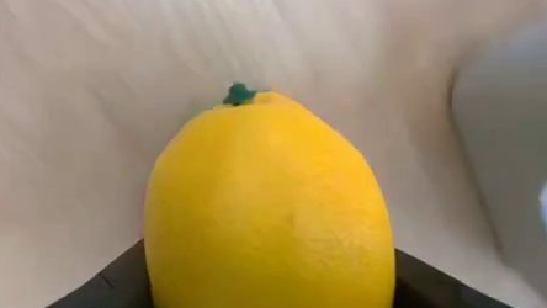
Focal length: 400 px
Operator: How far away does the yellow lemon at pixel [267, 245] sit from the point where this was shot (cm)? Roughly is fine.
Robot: 7
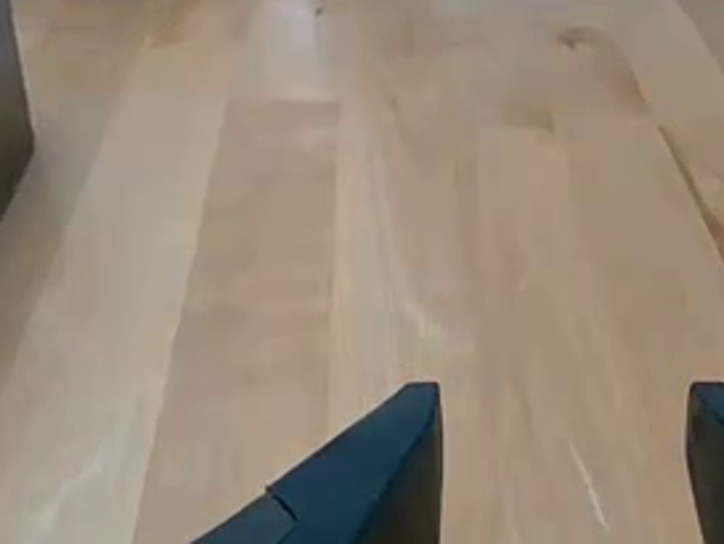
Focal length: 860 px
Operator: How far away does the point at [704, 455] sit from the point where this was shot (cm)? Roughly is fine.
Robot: 9
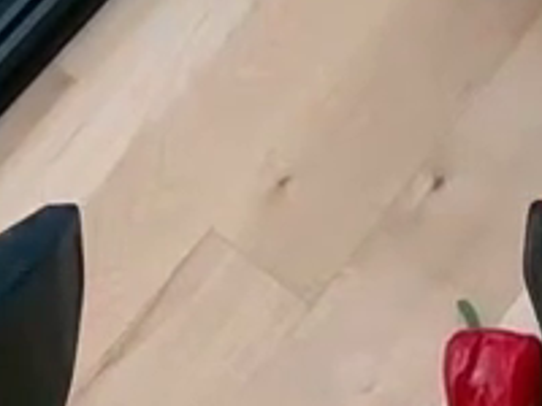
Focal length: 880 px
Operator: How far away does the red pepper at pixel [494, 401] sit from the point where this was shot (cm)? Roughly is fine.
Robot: 22
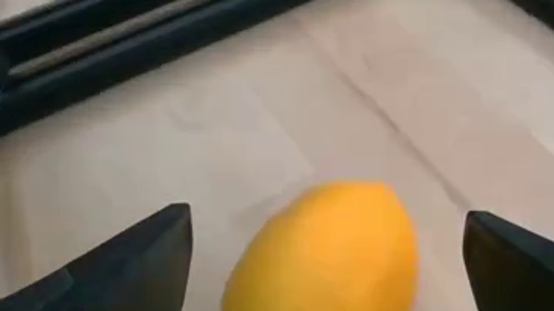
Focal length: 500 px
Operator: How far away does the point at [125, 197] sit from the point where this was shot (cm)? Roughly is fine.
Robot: 24
